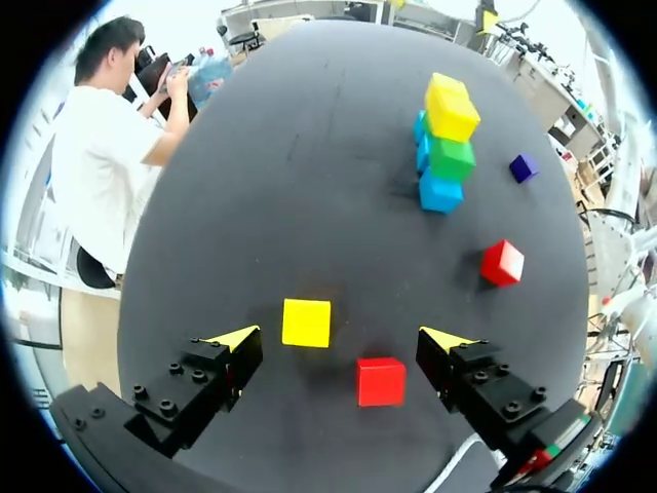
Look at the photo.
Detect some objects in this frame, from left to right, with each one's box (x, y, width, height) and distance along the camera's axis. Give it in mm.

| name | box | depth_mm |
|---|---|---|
| yellow cube | [282, 299, 49, 49] | 134 |
| red cube | [356, 357, 49, 50] | 124 |
| blue cube | [414, 110, 12, 35] | 200 |
| blue cube | [416, 135, 15, 39] | 183 |
| blue cube | [419, 170, 45, 44] | 165 |
| yellow cube | [425, 90, 55, 53] | 120 |
| yellow cube | [427, 73, 42, 26] | 127 |
| green cube | [429, 138, 47, 45] | 141 |
| red cube | [480, 239, 45, 47] | 146 |

